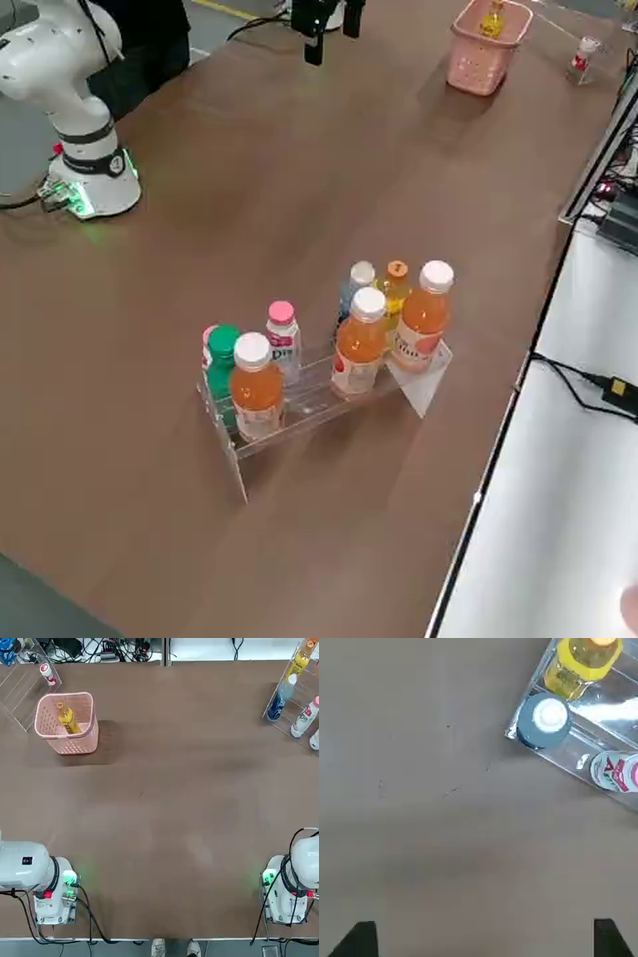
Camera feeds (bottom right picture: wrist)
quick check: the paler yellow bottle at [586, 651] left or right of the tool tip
right
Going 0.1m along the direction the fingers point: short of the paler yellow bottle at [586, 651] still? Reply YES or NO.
YES
